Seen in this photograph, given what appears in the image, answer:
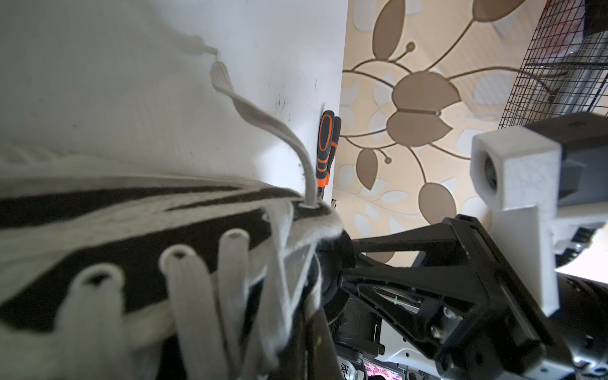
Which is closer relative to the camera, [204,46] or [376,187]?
[204,46]

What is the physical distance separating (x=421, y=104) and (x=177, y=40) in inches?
19.71

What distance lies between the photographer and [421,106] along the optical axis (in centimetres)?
47.7

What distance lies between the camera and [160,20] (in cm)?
9.3

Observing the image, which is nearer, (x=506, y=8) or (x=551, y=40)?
(x=551, y=40)

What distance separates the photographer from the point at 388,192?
0.587 meters

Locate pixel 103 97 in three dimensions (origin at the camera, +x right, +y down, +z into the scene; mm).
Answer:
(-71, -31, 79)

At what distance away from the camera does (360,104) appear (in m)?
0.518

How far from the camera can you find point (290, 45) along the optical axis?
20.9cm

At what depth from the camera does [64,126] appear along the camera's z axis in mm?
71

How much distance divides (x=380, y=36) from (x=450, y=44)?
0.430 ft

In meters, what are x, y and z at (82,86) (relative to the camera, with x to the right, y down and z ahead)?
(-0.073, -0.032, 0.073)

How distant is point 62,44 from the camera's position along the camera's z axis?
2.64 inches

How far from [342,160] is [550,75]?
408mm

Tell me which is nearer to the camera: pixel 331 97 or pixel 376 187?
pixel 331 97

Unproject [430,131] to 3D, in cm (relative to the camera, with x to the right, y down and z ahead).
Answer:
(28.5, -12.4, 49.1)

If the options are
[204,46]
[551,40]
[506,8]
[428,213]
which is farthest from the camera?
[428,213]

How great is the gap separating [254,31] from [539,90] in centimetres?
52.7

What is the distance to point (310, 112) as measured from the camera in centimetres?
30.1

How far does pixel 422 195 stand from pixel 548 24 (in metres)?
0.344

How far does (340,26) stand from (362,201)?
1.318 feet

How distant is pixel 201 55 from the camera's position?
0.380 ft

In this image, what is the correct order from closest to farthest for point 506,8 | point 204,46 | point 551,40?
point 204,46
point 551,40
point 506,8
